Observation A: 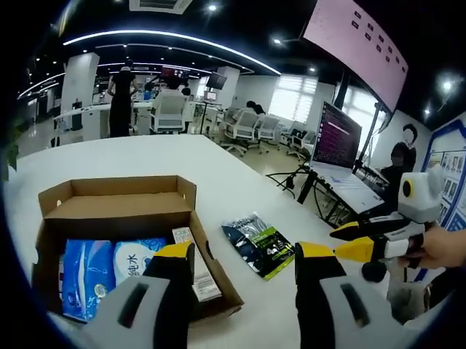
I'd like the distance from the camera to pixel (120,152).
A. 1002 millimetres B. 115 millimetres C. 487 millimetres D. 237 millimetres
C. 487 millimetres
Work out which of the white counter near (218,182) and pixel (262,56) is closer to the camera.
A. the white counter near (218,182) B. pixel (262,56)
A. the white counter near (218,182)
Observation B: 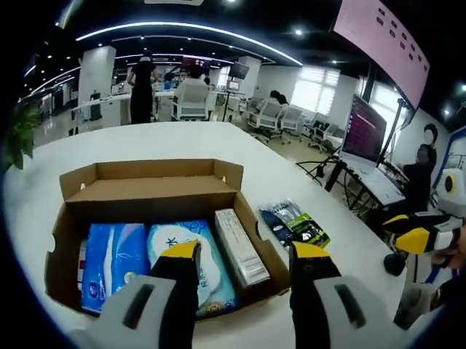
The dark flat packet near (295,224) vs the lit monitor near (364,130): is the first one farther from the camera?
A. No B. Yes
A. No
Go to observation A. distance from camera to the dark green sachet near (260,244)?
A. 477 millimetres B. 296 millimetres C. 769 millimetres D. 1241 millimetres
B. 296 millimetres
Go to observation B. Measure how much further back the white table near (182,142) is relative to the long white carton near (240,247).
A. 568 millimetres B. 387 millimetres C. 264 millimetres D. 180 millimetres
B. 387 millimetres
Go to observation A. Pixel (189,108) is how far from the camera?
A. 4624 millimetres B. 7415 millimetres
A. 4624 millimetres
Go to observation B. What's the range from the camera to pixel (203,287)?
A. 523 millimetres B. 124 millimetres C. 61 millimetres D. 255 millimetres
B. 124 millimetres
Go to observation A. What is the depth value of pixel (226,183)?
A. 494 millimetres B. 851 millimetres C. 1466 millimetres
A. 494 millimetres
